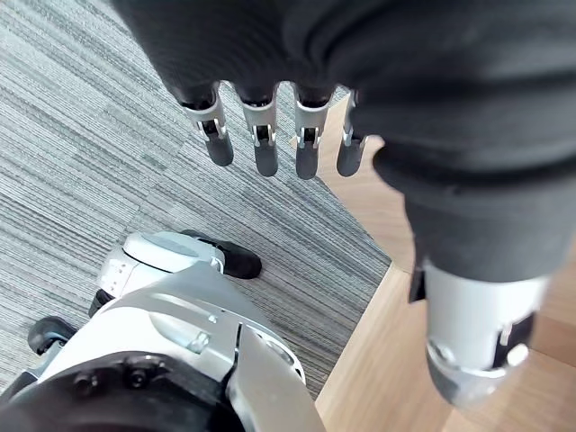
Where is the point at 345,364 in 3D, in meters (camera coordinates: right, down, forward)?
(0.127, 0.362, 0.704)

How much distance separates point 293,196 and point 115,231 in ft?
1.26

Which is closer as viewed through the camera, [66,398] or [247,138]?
[66,398]

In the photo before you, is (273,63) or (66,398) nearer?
(273,63)

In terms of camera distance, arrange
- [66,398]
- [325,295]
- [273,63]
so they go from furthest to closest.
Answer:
[325,295]
[66,398]
[273,63]

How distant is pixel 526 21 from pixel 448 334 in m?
0.06

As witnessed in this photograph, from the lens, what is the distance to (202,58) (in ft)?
0.22

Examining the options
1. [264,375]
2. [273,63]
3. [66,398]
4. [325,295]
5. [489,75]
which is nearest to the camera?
[489,75]

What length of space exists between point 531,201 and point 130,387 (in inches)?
5.10

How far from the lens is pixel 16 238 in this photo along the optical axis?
1.628 ft

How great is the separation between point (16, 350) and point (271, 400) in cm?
65.2

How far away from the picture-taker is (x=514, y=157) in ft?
0.13

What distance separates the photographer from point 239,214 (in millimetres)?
629

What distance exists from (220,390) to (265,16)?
0.13m

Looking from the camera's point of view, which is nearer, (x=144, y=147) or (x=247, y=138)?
(x=144, y=147)

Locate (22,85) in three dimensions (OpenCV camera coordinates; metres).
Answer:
(-0.496, -0.249, 0.488)

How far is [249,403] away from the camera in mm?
112

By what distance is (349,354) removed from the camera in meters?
0.71

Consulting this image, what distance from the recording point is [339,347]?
0.73 metres

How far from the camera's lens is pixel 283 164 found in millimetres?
654

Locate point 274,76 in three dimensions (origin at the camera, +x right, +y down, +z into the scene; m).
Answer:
(-0.006, -0.039, 0.072)

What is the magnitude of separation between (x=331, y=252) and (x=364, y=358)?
0.27 metres

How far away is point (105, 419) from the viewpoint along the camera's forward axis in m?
0.09
